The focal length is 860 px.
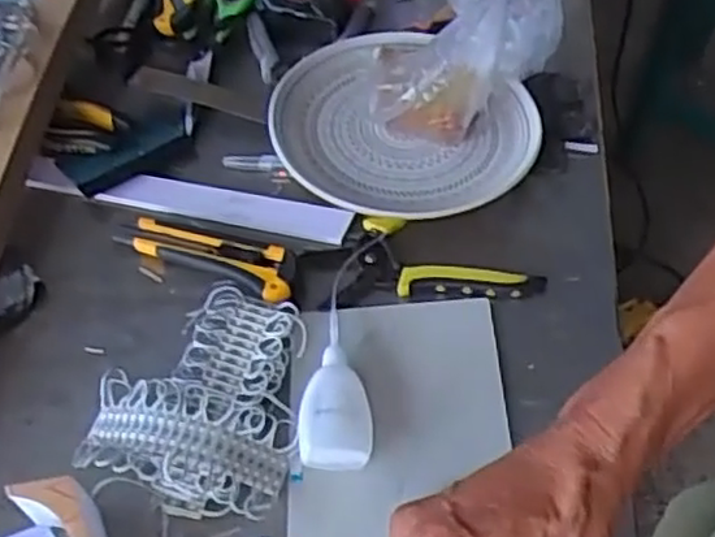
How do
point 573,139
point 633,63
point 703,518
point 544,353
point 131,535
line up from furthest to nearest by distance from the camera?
point 633,63
point 573,139
point 544,353
point 131,535
point 703,518

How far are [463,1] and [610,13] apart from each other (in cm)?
81.7

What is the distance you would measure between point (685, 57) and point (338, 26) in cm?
123.4

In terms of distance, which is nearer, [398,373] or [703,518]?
[703,518]

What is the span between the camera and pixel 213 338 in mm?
578

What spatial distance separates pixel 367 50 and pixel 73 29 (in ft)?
0.955

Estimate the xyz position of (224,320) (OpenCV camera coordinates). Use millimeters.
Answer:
(-90, 35, 587)

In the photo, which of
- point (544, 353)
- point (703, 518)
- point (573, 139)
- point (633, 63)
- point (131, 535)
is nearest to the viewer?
point (703, 518)

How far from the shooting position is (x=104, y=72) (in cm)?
80.0

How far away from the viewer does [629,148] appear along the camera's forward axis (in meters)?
1.445

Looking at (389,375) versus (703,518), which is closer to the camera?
(703,518)

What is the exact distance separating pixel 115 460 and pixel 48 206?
0.864 feet

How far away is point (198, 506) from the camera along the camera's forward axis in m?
0.524

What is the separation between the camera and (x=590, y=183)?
0.667 metres

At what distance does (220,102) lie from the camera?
2.405 ft

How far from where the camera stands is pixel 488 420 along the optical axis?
546 millimetres

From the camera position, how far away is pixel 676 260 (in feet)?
4.877

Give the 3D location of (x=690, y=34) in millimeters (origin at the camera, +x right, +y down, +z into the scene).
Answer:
(663, -465, 1693)

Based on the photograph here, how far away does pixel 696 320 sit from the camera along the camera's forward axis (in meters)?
0.354

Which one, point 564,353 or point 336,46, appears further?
point 336,46

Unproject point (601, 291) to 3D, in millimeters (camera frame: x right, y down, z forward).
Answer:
(173, 17, 605)

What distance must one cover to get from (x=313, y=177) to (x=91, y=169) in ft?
0.605

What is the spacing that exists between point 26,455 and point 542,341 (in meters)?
0.347
